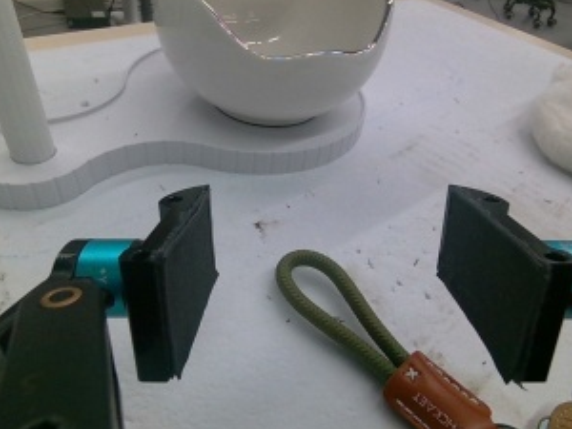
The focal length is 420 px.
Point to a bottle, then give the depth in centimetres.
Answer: Not in view.
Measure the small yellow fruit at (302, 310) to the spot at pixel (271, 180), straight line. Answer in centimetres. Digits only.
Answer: Not in view.
